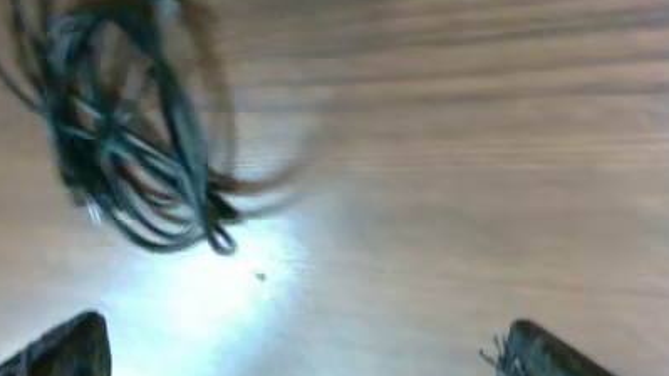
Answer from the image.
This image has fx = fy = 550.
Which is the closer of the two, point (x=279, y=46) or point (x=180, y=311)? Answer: Point (x=279, y=46)
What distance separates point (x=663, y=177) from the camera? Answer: Roughly 17.0 centimeters
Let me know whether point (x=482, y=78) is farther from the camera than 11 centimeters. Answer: Yes
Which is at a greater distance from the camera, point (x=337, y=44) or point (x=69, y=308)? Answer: Point (x=69, y=308)
